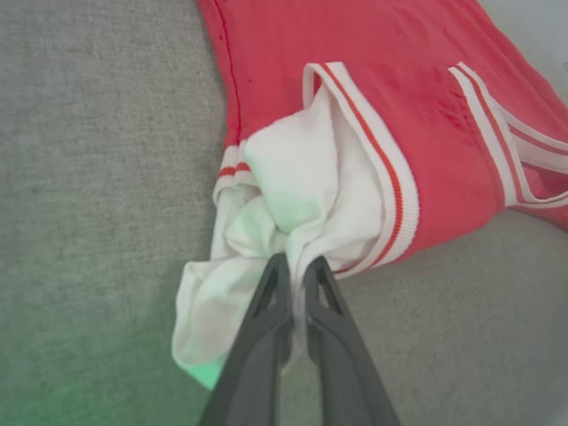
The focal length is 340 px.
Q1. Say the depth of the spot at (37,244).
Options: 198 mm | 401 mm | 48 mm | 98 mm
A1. 98 mm

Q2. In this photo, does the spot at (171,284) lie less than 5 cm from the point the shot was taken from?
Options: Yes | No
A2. No

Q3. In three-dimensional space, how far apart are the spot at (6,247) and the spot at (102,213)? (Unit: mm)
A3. 25 mm

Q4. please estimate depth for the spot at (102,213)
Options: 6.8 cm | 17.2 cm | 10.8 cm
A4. 10.8 cm

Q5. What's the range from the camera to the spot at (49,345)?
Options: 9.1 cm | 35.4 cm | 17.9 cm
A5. 9.1 cm

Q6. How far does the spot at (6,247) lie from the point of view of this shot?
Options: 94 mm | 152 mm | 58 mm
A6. 94 mm

